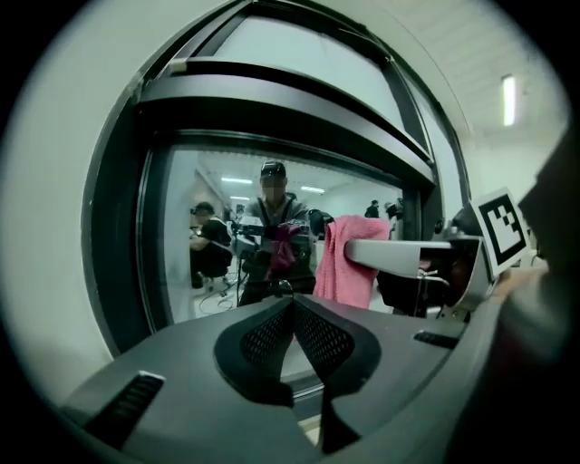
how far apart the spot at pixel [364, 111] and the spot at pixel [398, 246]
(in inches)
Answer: ~11.6 in
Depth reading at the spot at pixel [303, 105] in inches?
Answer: ~6.8 in
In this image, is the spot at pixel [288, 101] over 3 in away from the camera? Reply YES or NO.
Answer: YES
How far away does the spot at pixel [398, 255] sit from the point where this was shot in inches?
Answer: ~4.1 in
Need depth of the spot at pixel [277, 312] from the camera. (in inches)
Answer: ~3.3 in
